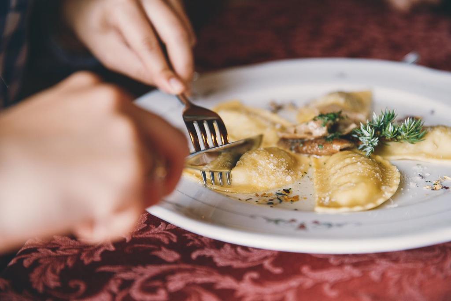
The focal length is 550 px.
In camera coordinates, the ravioli located at (263, 170) has a depth of 14.0 in.
The real-world distance between the green herb garnish located at (387, 131) and the ravioli located at (263, 170) is approximately 3.4 in.
The image puts the metal fork at a depth of 15.1 in.
The camera's distance to the surface at (301, 171) comes out to 14.4 in.
The distance from the camera to the green herb garnish located at (387, 131) is 14.3 in.
